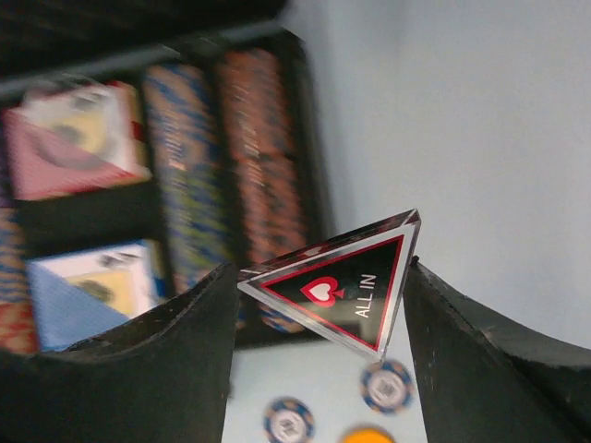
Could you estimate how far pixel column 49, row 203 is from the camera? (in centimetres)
29.3

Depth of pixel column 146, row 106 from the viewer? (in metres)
0.269

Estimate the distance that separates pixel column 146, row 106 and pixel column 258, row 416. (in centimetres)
24.7

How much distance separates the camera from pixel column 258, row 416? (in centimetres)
31.9

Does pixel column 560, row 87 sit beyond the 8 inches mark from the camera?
Yep

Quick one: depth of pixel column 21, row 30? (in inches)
10.7

